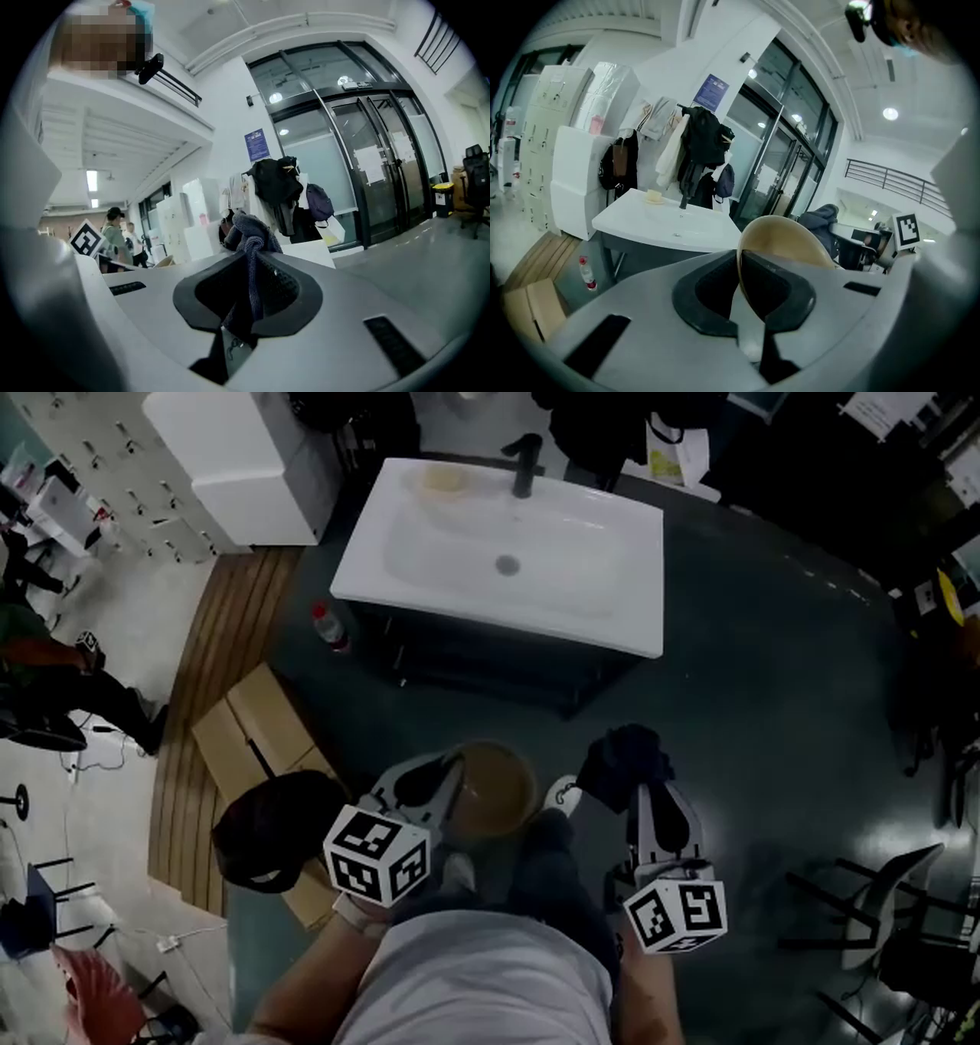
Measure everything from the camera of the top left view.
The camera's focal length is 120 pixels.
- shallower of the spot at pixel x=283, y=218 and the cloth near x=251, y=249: the cloth near x=251, y=249
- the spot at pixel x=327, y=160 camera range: 1.54 m
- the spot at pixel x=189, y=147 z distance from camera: 2.07 m
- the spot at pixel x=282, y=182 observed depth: 1.08 m
